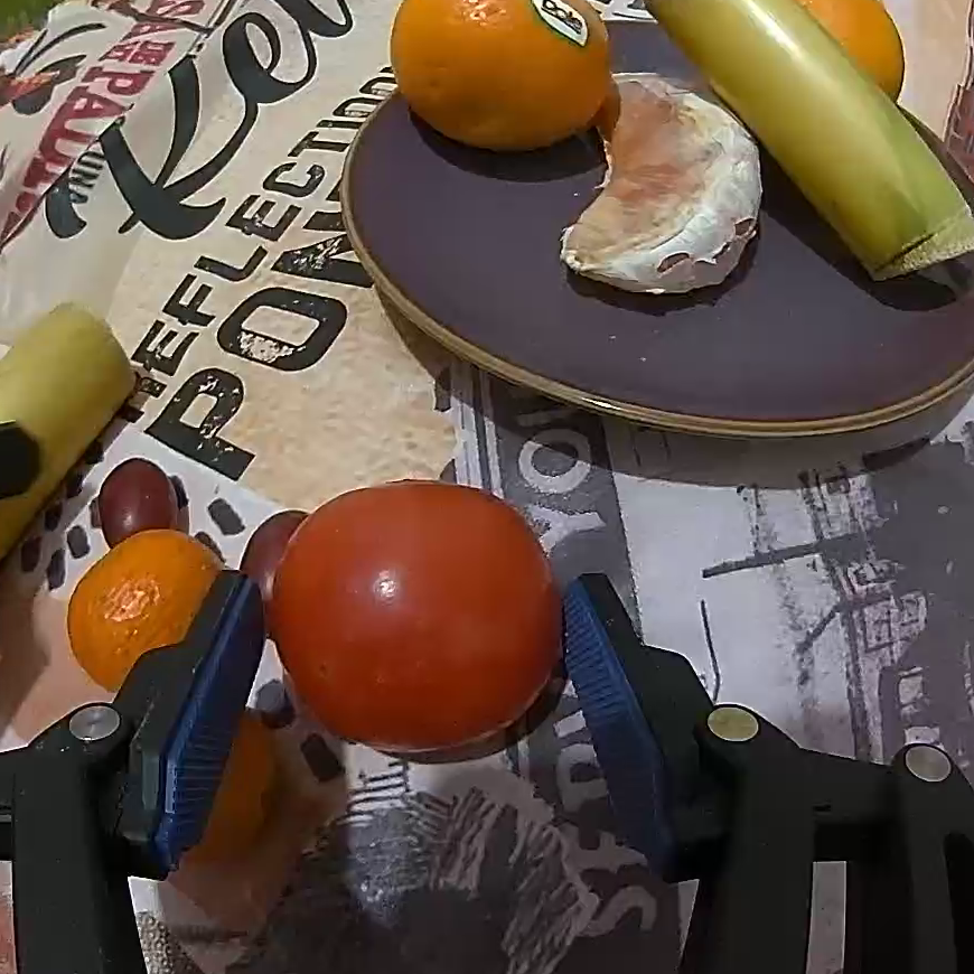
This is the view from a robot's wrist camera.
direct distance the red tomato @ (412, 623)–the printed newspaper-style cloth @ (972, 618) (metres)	0.118
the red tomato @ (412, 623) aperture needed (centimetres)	4.6
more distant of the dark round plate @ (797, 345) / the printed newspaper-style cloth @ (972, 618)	dark round plate
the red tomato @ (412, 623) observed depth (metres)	0.098
